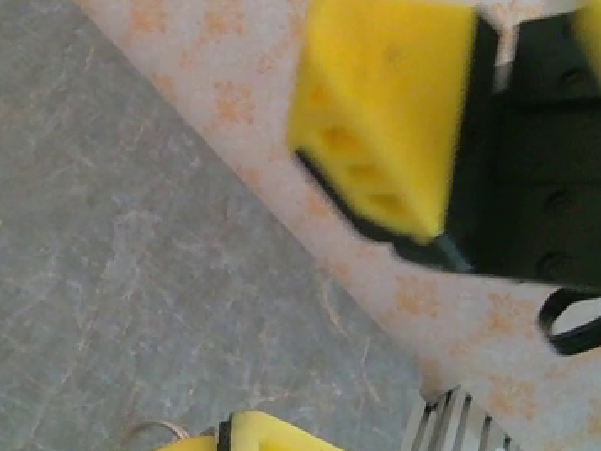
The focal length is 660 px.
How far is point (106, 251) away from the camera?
0.498 meters

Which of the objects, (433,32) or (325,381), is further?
(325,381)

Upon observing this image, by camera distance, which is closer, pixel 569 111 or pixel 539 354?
pixel 569 111

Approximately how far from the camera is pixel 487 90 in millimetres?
169

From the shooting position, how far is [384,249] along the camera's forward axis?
2.343 feet

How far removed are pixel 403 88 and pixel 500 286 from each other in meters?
0.579

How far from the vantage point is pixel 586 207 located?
0.520ft

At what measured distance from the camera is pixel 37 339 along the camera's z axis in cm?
41.0

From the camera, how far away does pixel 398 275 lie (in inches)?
28.34

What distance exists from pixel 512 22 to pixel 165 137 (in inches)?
13.12

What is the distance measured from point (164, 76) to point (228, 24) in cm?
10.1

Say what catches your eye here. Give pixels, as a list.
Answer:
- chain (143, 433)

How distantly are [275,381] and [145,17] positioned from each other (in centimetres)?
42.3

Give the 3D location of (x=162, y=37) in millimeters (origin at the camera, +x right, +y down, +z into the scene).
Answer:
(-153, -208, 717)

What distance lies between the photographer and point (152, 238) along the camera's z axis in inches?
21.41

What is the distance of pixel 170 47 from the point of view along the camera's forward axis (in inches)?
28.23

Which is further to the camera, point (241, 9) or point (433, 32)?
point (241, 9)

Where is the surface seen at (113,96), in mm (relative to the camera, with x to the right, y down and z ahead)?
(-182, -126, 627)
